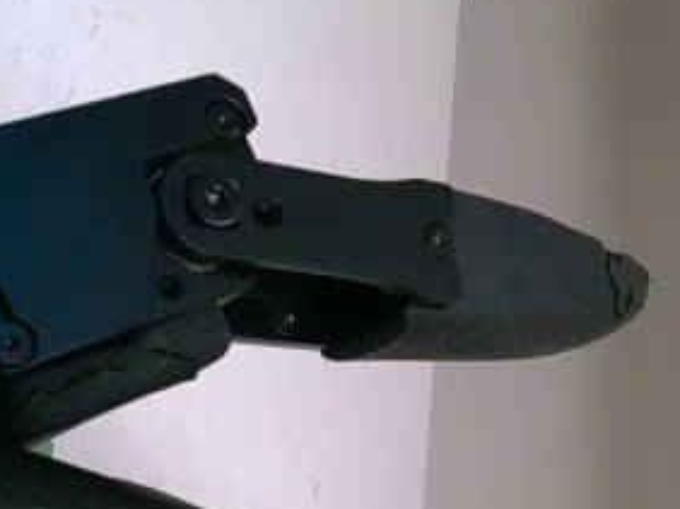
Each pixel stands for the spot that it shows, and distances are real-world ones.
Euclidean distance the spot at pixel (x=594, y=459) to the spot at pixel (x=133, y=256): 46.3 centimetres
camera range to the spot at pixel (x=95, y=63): 30.0 centimetres
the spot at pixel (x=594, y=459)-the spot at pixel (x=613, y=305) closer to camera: the spot at pixel (x=613, y=305)
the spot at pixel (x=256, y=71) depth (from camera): 40.3 centimetres
